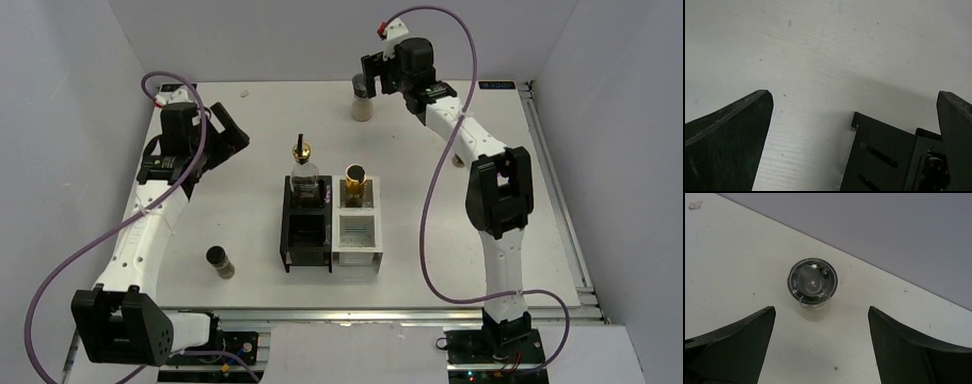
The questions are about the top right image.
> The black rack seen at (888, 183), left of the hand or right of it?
Right.
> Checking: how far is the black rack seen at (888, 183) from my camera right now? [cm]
Approximately 28.0 cm.
